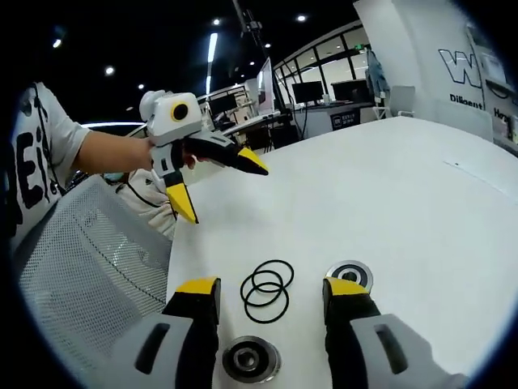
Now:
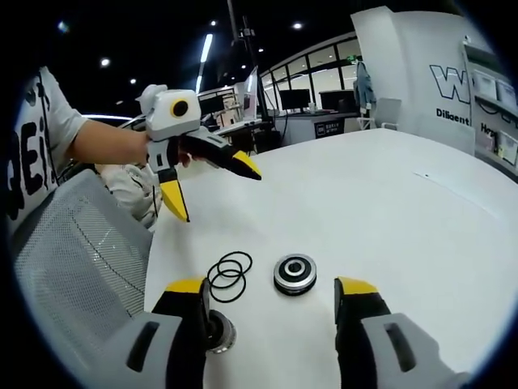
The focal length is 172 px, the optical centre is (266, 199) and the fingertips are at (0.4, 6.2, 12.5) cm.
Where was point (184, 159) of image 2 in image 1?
[189, 161]
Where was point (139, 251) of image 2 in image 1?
[159, 261]
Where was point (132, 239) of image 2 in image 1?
[150, 249]
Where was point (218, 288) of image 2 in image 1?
[255, 306]
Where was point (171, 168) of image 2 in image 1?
[177, 172]
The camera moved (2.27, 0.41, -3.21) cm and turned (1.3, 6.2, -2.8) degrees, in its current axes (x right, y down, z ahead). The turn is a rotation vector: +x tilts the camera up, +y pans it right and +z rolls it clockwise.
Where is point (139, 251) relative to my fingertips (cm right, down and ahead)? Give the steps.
Match in image 1: (159, 261)
Lens distortion: too large to triangulate
Estimated depth ≈ 22.7 cm
Right of the camera ≈ -22.0 cm
Down from the camera ≈ 9.1 cm
Offset = (right, down, depth) − fingertips = (-22.0, 9.1, 22.7) − (0.4, 6.2, 12.5) = (-22.4, 2.9, 10.2) cm
Between the fingers? no
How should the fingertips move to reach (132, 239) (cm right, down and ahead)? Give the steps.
Match in image 1: (150, 249)
Lens distortion: too large to triangulate
Estimated depth ≈ 22.7 cm
Right of the camera ≈ -23.6 cm
Down from the camera ≈ 7.1 cm
Offset = (right, down, depth) − fingertips = (-23.6, 7.1, 22.7) − (0.4, 6.2, 12.5) = (-24.0, 0.9, 10.2) cm
Between the fingers? no
